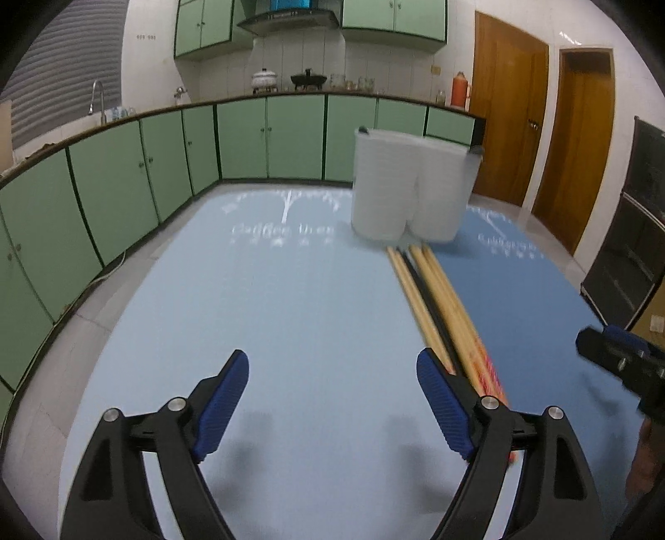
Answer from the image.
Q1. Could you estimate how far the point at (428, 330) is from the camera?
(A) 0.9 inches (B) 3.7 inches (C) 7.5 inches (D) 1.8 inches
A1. C

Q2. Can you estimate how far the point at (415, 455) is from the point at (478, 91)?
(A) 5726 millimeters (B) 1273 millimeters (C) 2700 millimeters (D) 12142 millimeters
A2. C

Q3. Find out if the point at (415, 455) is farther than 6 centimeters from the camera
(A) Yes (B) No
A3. A

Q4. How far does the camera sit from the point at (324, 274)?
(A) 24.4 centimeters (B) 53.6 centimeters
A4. A

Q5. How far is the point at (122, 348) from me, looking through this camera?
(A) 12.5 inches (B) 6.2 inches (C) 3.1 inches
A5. B

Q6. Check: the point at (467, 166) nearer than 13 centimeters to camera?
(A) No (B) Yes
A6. A

